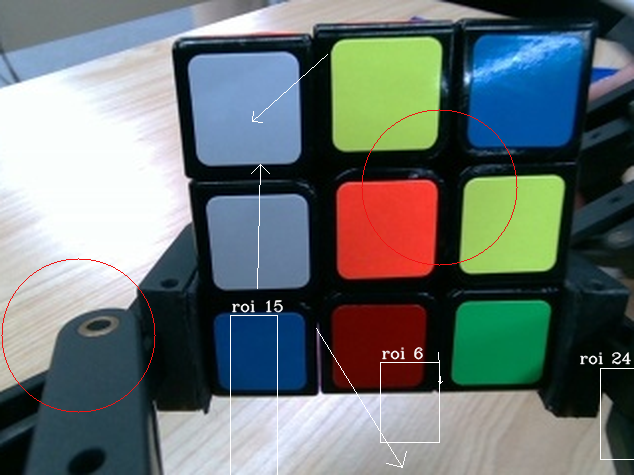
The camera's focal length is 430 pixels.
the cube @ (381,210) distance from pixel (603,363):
4.7 cm.
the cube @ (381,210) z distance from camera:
7.2 cm.
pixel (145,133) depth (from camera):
32.0 cm.
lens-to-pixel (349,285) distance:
7.7 cm.
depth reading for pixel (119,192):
26.8 cm.
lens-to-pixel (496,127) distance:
6.8 cm.
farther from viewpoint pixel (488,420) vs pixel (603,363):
Pixel (488,420).
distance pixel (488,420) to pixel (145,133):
28.9 cm.
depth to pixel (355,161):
7.1 cm.
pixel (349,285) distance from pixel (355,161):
2.2 cm.
